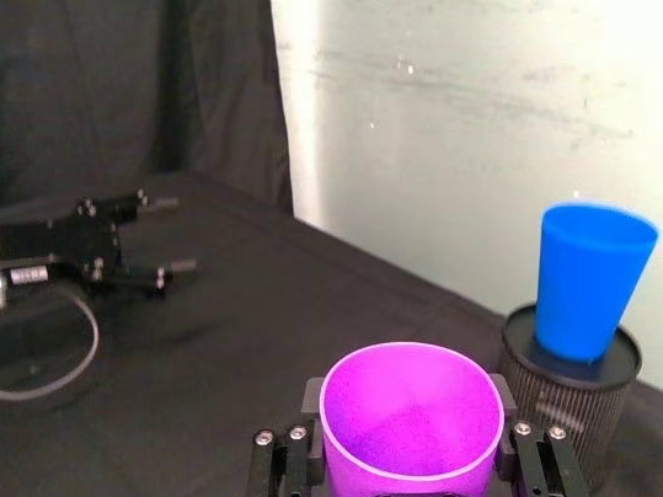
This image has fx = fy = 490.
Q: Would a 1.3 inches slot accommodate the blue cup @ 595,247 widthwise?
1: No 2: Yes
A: 1
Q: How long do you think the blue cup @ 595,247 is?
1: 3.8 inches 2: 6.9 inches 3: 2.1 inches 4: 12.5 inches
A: 1
